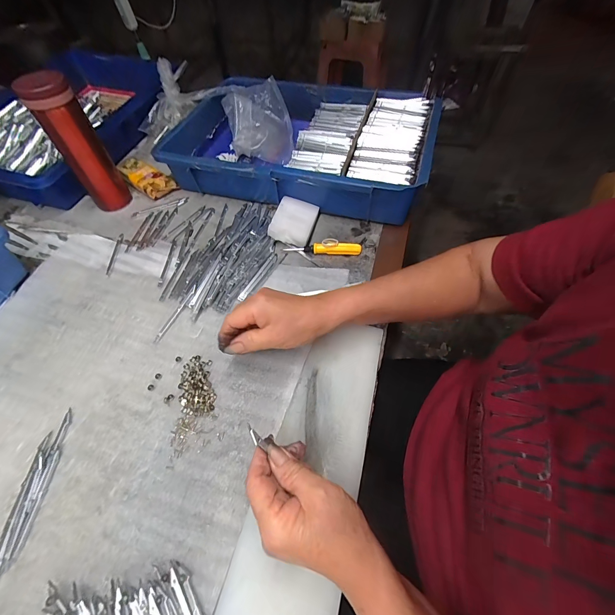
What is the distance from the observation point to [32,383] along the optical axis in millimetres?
359

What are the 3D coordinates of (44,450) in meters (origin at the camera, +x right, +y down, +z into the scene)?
(-0.269, 0.146, 0.313)

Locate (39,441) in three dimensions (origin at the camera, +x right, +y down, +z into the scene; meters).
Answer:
(-0.284, 0.142, 0.326)

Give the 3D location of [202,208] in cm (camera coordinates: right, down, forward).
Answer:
(-17.8, -16.8, 52.0)

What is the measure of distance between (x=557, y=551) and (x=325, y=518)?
14.0cm

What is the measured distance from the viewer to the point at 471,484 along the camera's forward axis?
259mm

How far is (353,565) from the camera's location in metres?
0.20

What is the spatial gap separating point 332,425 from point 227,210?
381 mm

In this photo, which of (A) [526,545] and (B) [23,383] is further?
(B) [23,383]

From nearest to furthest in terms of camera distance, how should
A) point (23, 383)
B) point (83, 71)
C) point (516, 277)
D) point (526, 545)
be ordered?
1. point (526, 545)
2. point (516, 277)
3. point (23, 383)
4. point (83, 71)

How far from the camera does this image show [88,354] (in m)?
0.38

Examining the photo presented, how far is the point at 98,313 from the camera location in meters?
0.41

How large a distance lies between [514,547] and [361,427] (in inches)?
5.70

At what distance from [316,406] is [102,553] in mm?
230

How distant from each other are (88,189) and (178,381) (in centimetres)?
36.2

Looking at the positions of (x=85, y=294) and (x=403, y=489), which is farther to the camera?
(x=85, y=294)

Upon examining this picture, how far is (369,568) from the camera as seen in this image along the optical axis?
0.654ft

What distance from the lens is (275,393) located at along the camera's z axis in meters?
0.34

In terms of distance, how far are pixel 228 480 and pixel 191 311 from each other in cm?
20.7

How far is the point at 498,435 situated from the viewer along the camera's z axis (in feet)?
0.80

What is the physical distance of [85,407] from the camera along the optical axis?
0.34 meters

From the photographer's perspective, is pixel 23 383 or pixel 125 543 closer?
pixel 125 543

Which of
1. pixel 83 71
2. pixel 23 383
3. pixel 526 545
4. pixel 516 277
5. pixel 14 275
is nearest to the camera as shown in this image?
pixel 526 545
